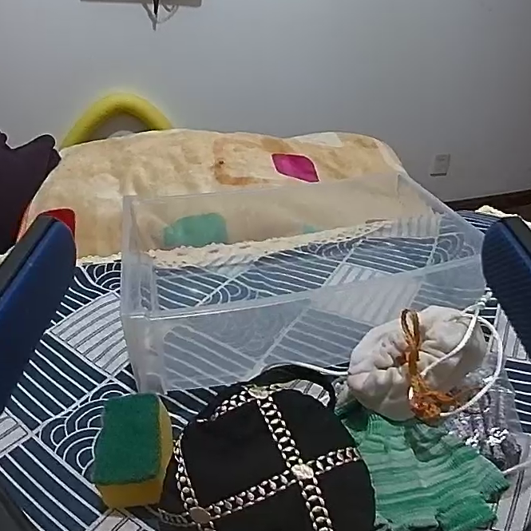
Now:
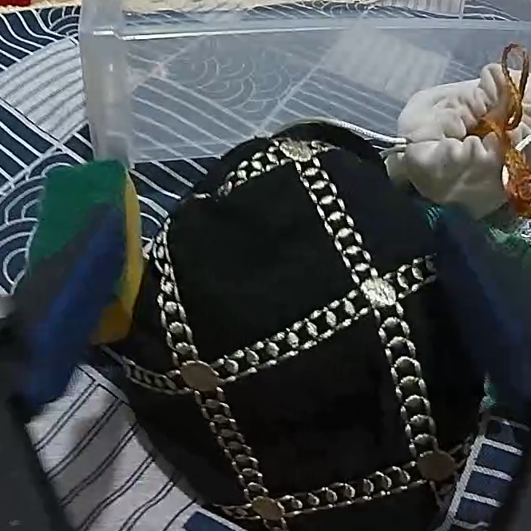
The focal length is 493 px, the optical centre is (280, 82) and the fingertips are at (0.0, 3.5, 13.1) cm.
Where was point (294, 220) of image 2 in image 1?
[254, 432]
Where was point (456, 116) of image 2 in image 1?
[385, 352]
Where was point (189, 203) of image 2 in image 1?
[194, 424]
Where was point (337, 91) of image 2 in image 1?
[321, 326]
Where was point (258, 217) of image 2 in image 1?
[233, 432]
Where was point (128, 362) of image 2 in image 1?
[161, 512]
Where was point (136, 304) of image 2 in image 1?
[165, 479]
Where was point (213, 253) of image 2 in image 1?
[207, 451]
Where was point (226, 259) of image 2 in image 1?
[214, 454]
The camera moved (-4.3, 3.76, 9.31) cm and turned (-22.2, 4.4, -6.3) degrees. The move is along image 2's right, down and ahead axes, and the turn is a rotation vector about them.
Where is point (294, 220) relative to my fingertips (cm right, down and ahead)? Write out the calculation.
In image 1: (254, 432)
Lens distortion: too large to triangulate
Estimated depth ≈ 12.4 cm
Right of the camera = (x − centre x) × depth ÷ focal length = (294 − 280) × 12.4 ÷ 493 = 0.4 cm
Down from the camera = (y − centre y) × depth ÷ focal length = (220 − 82) × 12.4 ÷ 493 = 3.5 cm
From the fingertips = (right, down, depth) − fingertips = (0.4, 3.5, 12.4) − (0.0, 3.5, 13.1) = (0.4, 0.0, -0.7) cm
Is that point where the fingertips would close? yes
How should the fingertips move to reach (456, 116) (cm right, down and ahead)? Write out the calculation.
In image 1: (385, 352)
Lens distortion: significant, but it mostly cancels in the depth
With the camera's turn undone = (385, 352) rotated by (22.2, -4.4, 6.3) degrees = (319, 143)
Parallax in x = 319 − 456 = -137 px
Pixels from centre = 319 − 280 = 39 px
Depth = (focal length × move right − pixels from centre × move ahead) ÷ parallax = (493 × (-4.3) − 39 × 9.31) ÷ (-137) = (-2119.9 − 363.09) ÷ (-137) = -2482.99 ÷ (-137) = 18.1 cm
Right of the camera ≈ 6.8 cm
Down from the camera ≈ 1.3 cm
From the fingertips = (right, down, depth) − fingertips = (6.8, 1.3, 18.1) − (0.0, 3.5, 13.1) = (6.8, -2.2, 5.0) cm
Is that point where the fingertips would close? no
